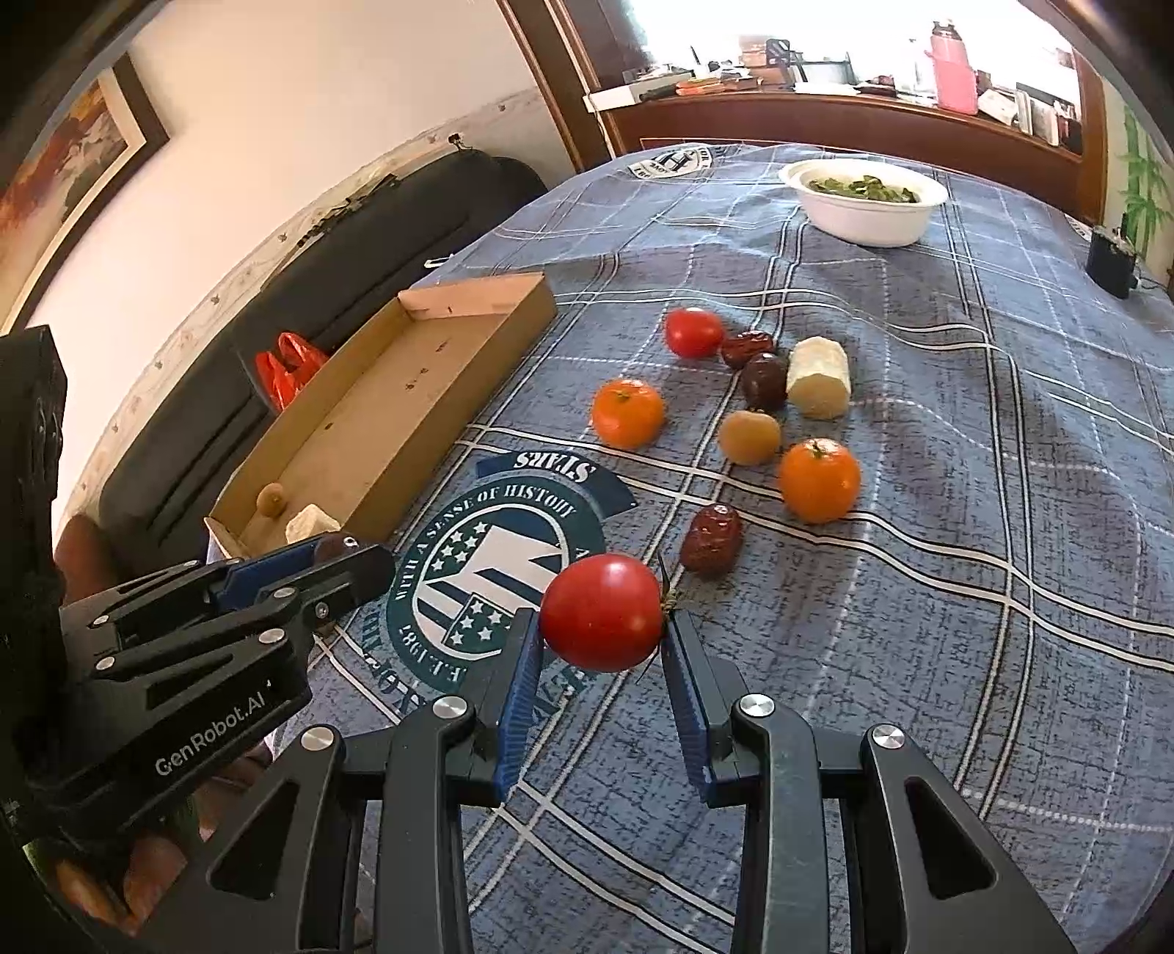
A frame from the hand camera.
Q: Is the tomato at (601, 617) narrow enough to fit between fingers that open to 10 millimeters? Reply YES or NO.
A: NO
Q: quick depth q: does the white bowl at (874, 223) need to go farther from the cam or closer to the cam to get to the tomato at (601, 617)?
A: closer
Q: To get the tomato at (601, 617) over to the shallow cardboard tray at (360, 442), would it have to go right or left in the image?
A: left
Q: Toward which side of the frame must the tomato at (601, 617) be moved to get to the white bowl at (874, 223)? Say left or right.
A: right
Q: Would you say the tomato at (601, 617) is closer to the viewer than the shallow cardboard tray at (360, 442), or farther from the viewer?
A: closer
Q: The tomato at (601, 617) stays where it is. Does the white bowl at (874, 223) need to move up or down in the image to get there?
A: down
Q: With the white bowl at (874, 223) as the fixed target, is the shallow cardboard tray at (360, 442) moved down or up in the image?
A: up
